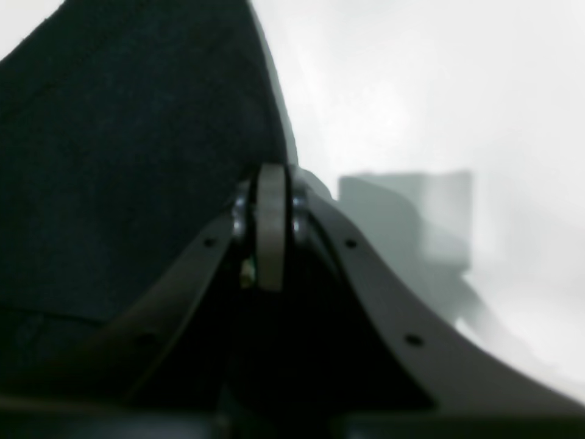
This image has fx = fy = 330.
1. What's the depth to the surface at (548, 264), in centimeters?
around 10.8 cm
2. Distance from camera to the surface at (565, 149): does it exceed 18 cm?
nope
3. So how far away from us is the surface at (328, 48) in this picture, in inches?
around 4.5 in
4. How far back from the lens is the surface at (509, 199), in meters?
around 0.108 m
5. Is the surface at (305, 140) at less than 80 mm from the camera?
nope
